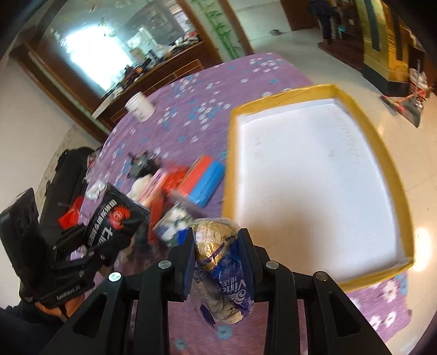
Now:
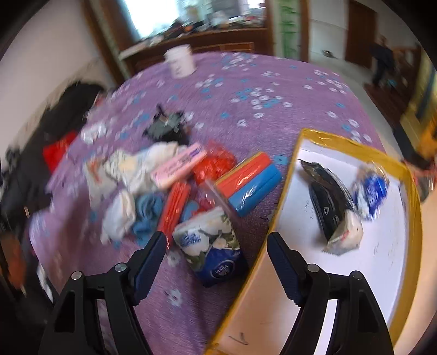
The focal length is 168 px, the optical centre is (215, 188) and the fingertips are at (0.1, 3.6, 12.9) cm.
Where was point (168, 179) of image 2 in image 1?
[147, 200]
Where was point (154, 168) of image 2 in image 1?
[138, 197]
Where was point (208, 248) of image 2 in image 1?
[175, 231]
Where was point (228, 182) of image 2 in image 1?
[185, 186]
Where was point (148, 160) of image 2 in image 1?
[133, 193]
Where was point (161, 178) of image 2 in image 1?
[143, 201]
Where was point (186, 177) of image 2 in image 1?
[158, 195]
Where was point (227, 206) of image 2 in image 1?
[188, 202]
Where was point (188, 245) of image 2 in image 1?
[162, 233]
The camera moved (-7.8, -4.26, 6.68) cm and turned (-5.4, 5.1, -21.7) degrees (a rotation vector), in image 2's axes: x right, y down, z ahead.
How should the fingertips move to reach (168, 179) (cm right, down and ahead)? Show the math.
In image 1: (147, 200)
Lens distortion: too large to triangulate
Estimated depth: about 18.8 cm
Right of the camera = (x - centre x) * depth / focal length = (168 - 215) * 18.8 / 168 = -5.3 cm
Down from the camera = (y - centre y) * depth / focal length = (179 - 188) * 18.8 / 168 = -1.0 cm
From the fingertips = (right, down, depth) - fingertips = (-5.3, -1.0, 18.8) - (0.1, 3.6, 12.9) = (-5.4, -4.6, 5.9) cm
Between the fingers? no
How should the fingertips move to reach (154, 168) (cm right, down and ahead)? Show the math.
In image 1: (138, 197)
Lens distortion: too large to triangulate
Estimated depth: about 20.8 cm
Right of the camera: about -8.0 cm
Down from the camera: about -2.7 cm
From the fingertips = (right, down, depth) - fingertips = (-8.0, -2.7, 20.8) - (0.1, 3.6, 12.9) = (-8.1, -6.3, 7.9) cm
Between the fingers? no
